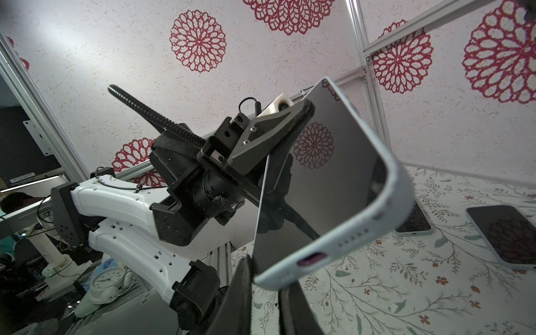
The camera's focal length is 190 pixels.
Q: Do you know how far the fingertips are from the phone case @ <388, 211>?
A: 6.7 cm
